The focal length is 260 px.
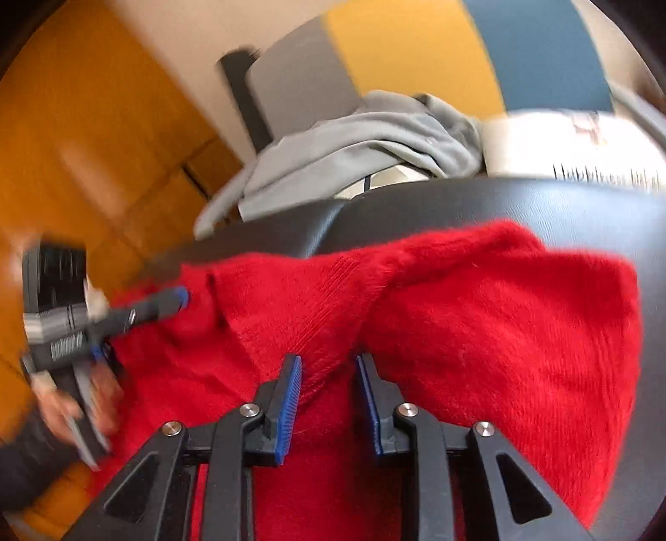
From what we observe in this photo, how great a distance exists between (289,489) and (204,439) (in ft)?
0.183

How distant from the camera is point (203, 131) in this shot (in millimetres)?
1107

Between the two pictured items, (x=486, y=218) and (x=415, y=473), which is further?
(x=486, y=218)

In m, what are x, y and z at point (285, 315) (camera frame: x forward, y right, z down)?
(0.138, -0.026, 0.024)

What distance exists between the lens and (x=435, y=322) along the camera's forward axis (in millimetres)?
105

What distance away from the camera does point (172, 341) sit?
0.486 feet

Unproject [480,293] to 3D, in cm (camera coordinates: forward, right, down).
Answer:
(10.8, 7.0, 1.0)

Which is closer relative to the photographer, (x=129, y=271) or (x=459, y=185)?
(x=459, y=185)

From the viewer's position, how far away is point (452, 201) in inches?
7.72

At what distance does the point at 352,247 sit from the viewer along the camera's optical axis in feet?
0.710

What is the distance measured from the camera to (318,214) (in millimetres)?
286

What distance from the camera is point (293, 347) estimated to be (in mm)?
125

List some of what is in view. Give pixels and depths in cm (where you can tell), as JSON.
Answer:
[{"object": "wooden wall", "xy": [89, 123]}, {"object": "red sweater", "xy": [481, 317], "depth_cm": 9.9}, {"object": "seat", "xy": [545, 199]}]

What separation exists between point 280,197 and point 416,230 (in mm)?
457

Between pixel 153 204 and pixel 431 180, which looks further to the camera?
pixel 153 204

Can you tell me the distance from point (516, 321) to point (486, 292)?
0.021 metres

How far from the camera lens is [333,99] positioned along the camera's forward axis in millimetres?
658

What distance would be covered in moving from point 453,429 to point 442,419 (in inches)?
0.67
